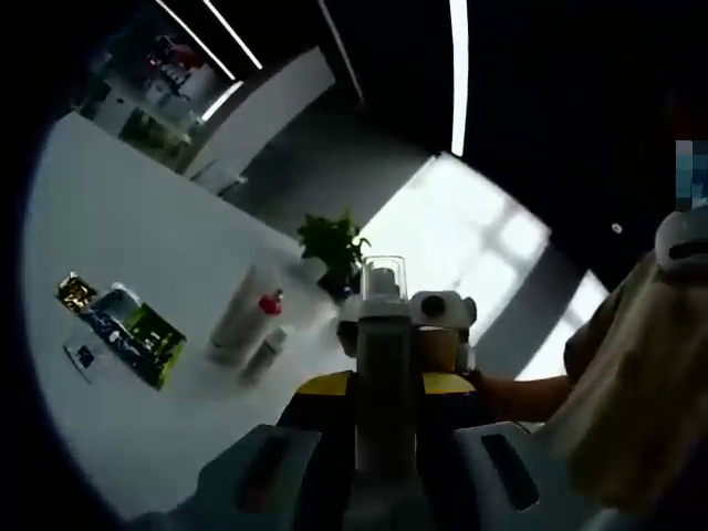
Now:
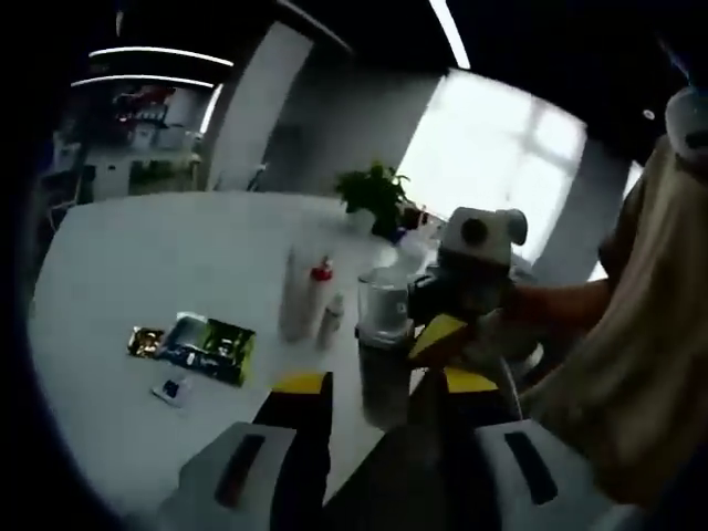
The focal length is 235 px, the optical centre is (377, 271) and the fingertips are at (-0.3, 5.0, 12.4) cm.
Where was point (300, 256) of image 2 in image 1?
[258, 277]
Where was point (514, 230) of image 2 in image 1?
[470, 313]
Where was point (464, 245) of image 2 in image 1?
[423, 315]
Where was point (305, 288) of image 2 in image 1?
[251, 313]
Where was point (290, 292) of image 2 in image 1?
[236, 311]
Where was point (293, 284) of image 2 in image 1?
[242, 304]
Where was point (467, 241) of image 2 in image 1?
[425, 313]
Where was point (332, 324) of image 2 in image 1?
[267, 359]
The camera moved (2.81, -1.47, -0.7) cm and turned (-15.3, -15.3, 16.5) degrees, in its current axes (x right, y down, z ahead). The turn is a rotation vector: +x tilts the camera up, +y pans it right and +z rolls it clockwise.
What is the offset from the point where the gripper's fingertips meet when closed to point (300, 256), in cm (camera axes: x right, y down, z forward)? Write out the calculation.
Match in image 1: (258, 277)
Lens distortion: too large to triangulate
Depth by eye ~ 31.9 cm
Right of the camera ~ -10.9 cm
Down from the camera ~ -2.2 cm
From the fingertips = (right, down, depth) - fingertips = (-10.9, -2.2, 31.9) - (-0.3, 5.0, 12.4) = (-10.6, -7.2, 19.5) cm
Is that point where the fingertips would close? no
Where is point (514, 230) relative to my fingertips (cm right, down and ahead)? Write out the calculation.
Match in image 1: (470, 313)
Lens distortion: too large to triangulate
Depth by eye ~ 19.9 cm
Right of the camera ~ 13.5 cm
Down from the camera ~ -4.0 cm
From the fingertips = (right, down, depth) - fingertips = (13.5, -4.0, 19.9) - (-0.3, 5.0, 12.4) = (13.8, -9.0, 7.5) cm
Is that point where the fingertips would close? no
